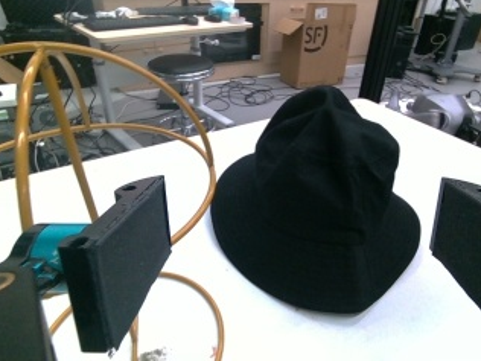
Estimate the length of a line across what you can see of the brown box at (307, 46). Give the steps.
Actual span ≈ 56.0 cm
Edge pixels: (282, 46), (349, 46)
Span in the image = 349 - 282 = 67 px
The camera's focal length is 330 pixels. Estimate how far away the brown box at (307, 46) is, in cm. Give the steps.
Depth = focal length × actual span / span in the image = 330 × 56.0 / 67 = 275.8 cm
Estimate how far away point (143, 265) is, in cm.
7.7
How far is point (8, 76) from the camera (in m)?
2.11
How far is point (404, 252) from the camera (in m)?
0.39
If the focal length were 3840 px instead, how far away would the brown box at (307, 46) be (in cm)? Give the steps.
Depth = focal length × actual span / span in the image = 3840 × 56.0 / 67 = 3209.6 cm
